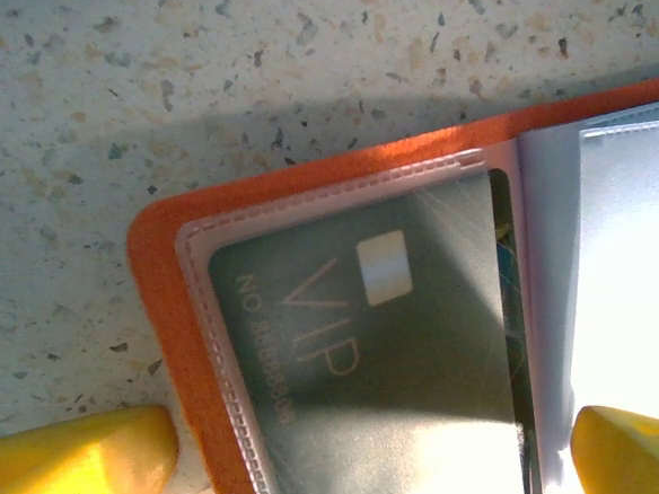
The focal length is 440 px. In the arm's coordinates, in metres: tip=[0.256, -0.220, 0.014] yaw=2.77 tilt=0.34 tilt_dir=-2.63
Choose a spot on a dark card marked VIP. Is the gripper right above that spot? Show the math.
Dark card marked VIP: at (374, 335)
Where the gripper would land: (367, 427)
Gap right in the picture ≈ -0.002 m
Gap up in the picture ≈ 0.026 m
Picture right, in the arm's axes = (cos(yaw), sin(yaw)) = (cos(2.77), sin(2.77)) = (-0.932, 0.363)
Picture up, in the arm's axes = (-sin(yaw), cos(yaw)) = (-0.363, -0.932)
Move = gap right × picture right + gap up × picture up = -0.002 × (-0.932, 0.363) + 0.026 × (-0.363, -0.932) = (-0.008, -0.025) m
New position = tip + move = (0.256, -0.220) + (-0.008, -0.025) = (0.248, -0.245) m
Distance to move = √((-0.008)² + (-0.025)²) = 0.026 m
Lined up (within 0.02 m)? 0.026 ≥ 0.02, so no
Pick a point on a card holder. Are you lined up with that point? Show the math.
Card holder: at (169, 335)
Where the gripper would land: (367, 427)
Gap right in the picture ≈ -0.034 m
Gap up in the picture ≈ 0.030 m
Picture right, in the arm's axes = (cos(yaw), sin(yaw)) = (cos(2.77), sin(2.77)) = (-0.932, 0.363)
Picture up, in the arm's axes = (-sin(yaw), cos(yaw)) = (-0.363, -0.932)
Move = gap right × picture right + gap up × picture up = -0.034 × (-0.932, 0.363) + 0.030 × (-0.363, -0.932) = (0.021, -0.040) m
New position = tip + move = (0.256, -0.220) + (0.021, -0.040) = (0.277, -0.260) m
Distance to move = √(0.021² + (-0.040)²) = 0.045 m
Lined up (within 0.02 m)? 0.045 ≥ 0.02, so no
